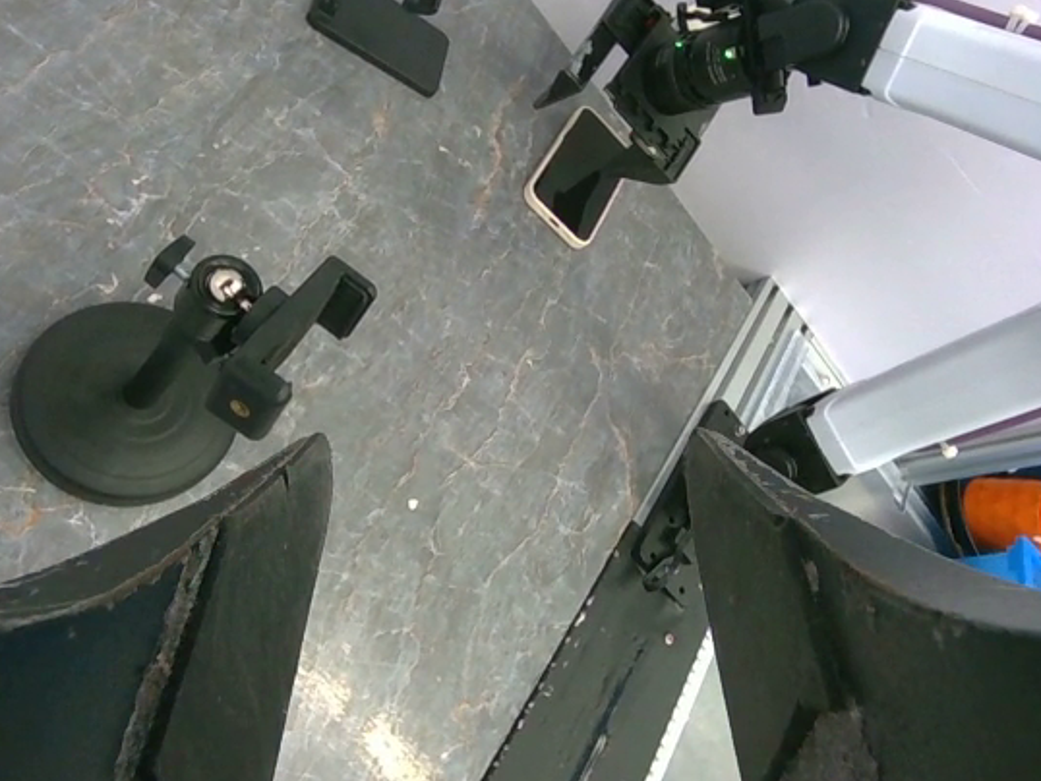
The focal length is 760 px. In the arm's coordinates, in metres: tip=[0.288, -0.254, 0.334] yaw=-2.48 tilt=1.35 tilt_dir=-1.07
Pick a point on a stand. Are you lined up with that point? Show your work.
Stand: pixel (132, 395)
Going straight down, the gripper lands at: (160, 596)
Offset right in the picture ≈ -0.036 m
Offset up in the picture ≈ 0.094 m
Picture right, in the arm's axes = (cos(yaw), sin(yaw)) = (cos(-2.48), sin(-2.48)) = (-0.789, -0.614)
Picture up, in the arm's axes = (-sin(yaw), cos(yaw)) = (0.614, -0.789)
Move = offset right × picture right + offset up × picture up = -0.036 × (-0.789, -0.614) + 0.094 × (0.614, -0.789) = (0.086, -0.052) m
Target = tip + move = (0.288, -0.254) + (0.086, -0.052) = (0.374, -0.306) m
Distance to move = √(0.086² + (-0.052)²) = 0.100 m
Lined up (within 0.02 m)? 0.100 ≥ 0.02, so no
